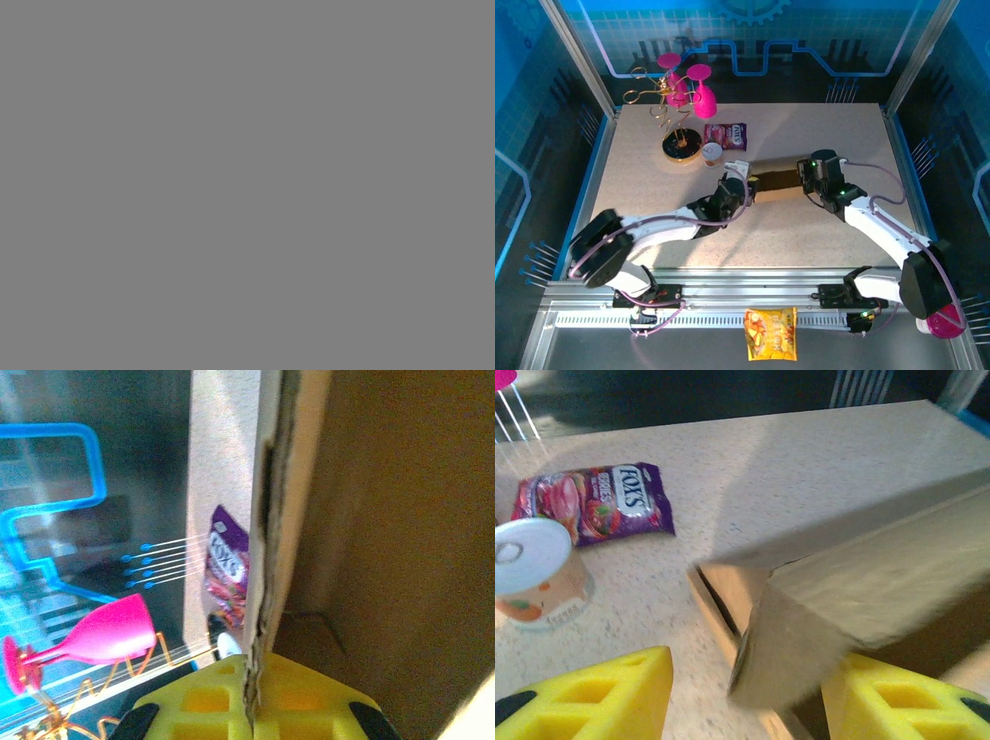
gap between jaw tips and the can seen at (530, 566)? Tell me briefly. -> Measured from the fingertips, the can seen at (530, 566) is 0.209m away.
